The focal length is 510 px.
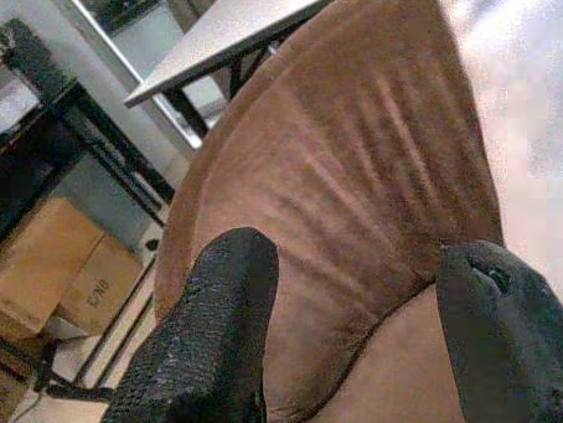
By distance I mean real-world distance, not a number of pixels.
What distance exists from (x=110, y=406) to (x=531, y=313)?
5.6 cm

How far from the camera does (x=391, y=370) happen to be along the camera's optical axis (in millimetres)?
595

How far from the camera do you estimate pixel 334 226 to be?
0.62 meters

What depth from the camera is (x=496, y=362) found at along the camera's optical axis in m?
0.07

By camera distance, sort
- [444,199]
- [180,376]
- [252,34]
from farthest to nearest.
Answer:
[252,34] → [444,199] → [180,376]

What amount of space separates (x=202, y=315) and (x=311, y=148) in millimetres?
554

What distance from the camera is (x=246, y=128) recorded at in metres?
0.63

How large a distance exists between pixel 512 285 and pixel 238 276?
0.04 m

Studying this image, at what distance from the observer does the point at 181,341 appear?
0.212 ft

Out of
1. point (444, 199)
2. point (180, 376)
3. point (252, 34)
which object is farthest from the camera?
point (252, 34)

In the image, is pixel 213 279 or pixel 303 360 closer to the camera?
pixel 213 279

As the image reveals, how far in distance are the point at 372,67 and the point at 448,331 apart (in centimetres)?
53.3

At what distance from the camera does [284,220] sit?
60.4 cm

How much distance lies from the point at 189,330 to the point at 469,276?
4.5 centimetres

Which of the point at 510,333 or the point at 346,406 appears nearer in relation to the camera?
the point at 510,333

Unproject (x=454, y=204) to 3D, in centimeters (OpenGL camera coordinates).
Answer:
(20.6, 0.9, -59.0)

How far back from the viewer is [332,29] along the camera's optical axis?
24.19 inches

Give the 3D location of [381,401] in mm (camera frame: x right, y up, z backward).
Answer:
(115, -218, -570)

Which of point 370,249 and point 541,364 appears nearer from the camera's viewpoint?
point 541,364

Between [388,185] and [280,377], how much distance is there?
260 millimetres

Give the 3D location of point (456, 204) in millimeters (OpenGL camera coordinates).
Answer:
(209, 9, -590)

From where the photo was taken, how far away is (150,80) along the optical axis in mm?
956

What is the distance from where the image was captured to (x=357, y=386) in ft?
2.00
